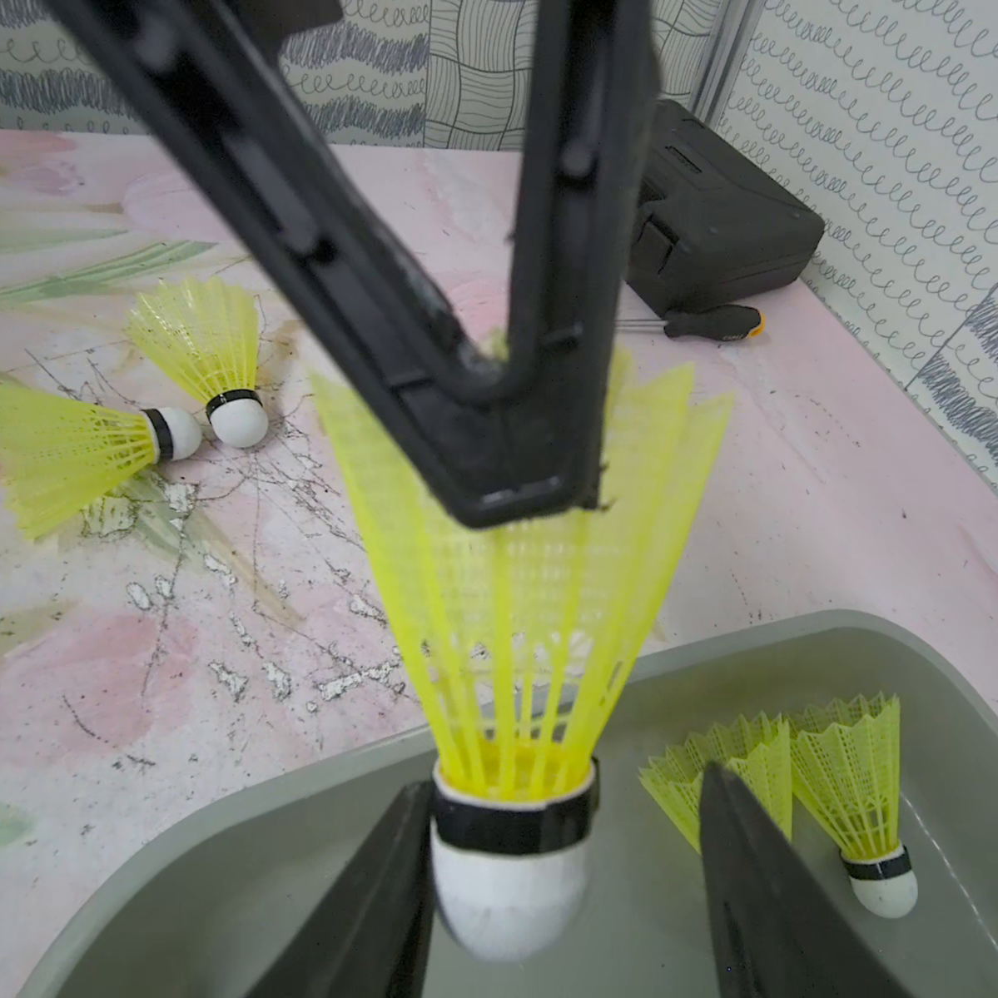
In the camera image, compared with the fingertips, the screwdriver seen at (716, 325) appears higher.
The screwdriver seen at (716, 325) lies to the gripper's right.
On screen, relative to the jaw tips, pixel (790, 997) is lower.
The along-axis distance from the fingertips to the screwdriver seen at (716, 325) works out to 15.8 inches.
